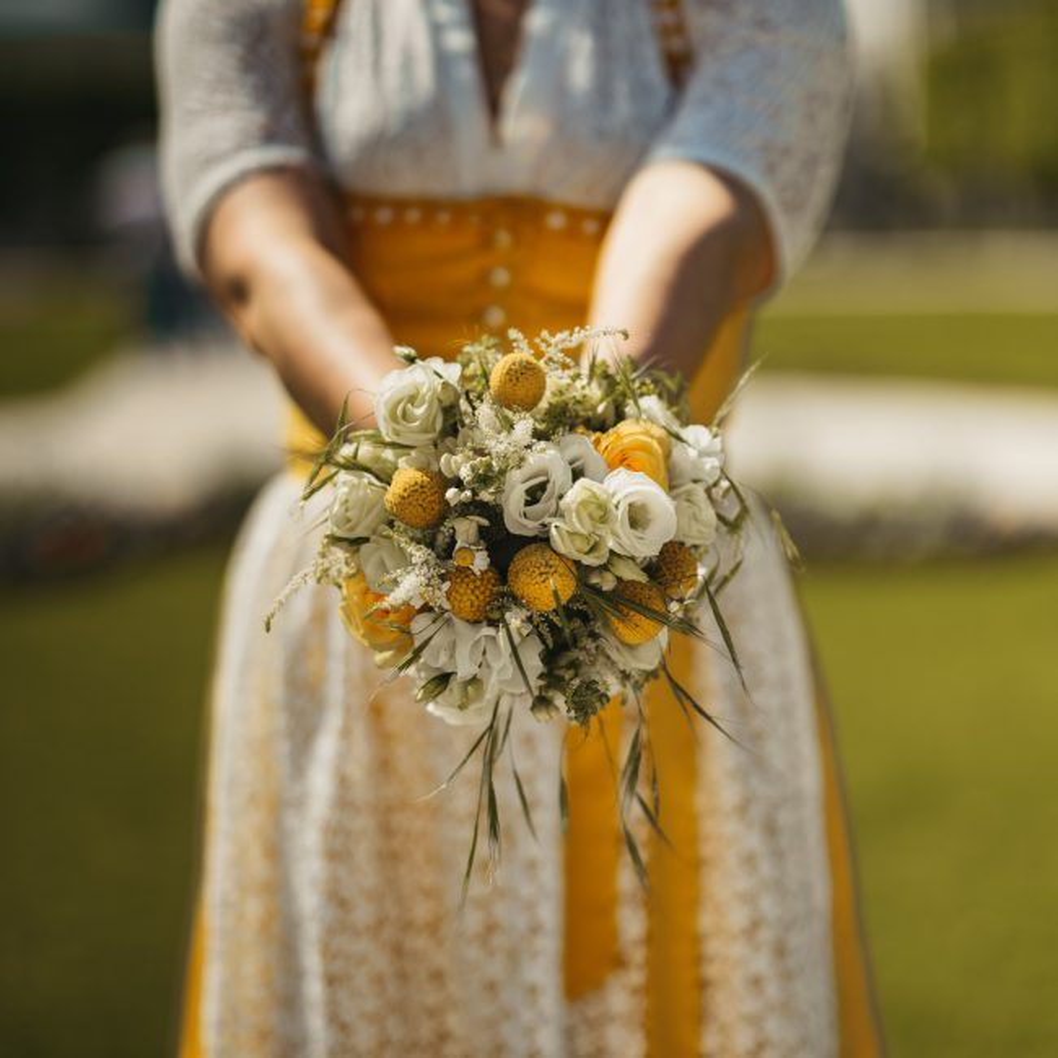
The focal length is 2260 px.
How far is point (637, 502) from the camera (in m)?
1.192
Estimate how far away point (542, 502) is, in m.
1.199
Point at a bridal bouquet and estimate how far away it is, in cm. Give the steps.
Location: (526, 534)
Endpoints: (326, 446), (726, 632)
Apparent size = √((726 − 326)² + (632 − 446)²) = 441 px
Actual size ≈ 24.0 cm
Distance from the camera = focal length × actual size ÷ apparent size = 2260 × 24.0 ÷ 441 = 123.0 cm
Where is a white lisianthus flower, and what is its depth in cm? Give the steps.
Location: (474, 666)
Endpoints: (412, 637), (536, 686)
Apparent size = √((536 − 412)² + (686 − 637)²) = 133 px
Actual size ≈ 7.2 cm
Distance from the camera = focal length × actual size ÷ apparent size = 2260 × 7.2 ÷ 133 = 122.3 cm
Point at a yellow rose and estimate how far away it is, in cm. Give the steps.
Location: (375, 622)
Endpoints: (345, 581), (402, 656)
Apparent size = √((402 − 345)² + (656 − 581)²) = 94 px
Actual size ≈ 5.3 cm
Distance from the camera = focal length × actual size ÷ apparent size = 2260 × 5.3 ÷ 94 = 127.4 cm
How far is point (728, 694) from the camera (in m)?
1.486
